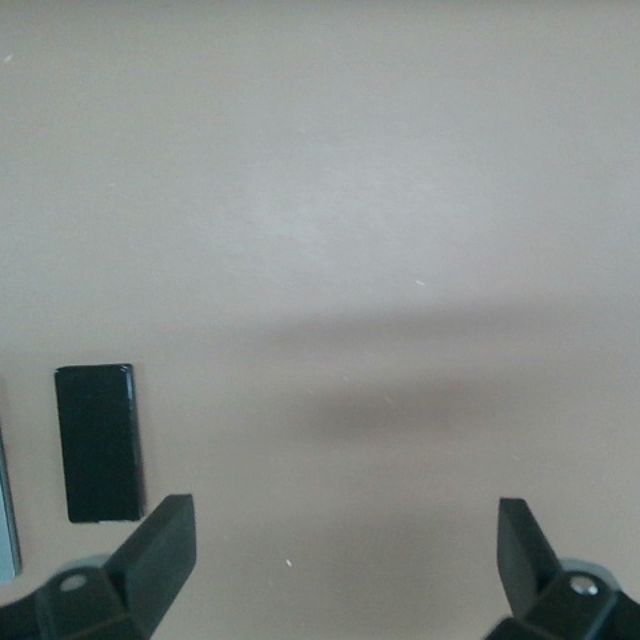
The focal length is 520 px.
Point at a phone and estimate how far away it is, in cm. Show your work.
Position in the image: (96, 406)
Opposite edges: (93, 365), (107, 520)
Span in pixels = sqrt((107 - 93)^2 + (520 - 365)^2) = 156 px
True span: about 15.9 cm
Distance from the camera = focal length * true span / span in pixels = 520 * 15.9 / 156 = 53.0 cm
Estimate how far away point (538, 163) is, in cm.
49.8
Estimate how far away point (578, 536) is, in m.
0.540
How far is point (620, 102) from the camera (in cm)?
49.5
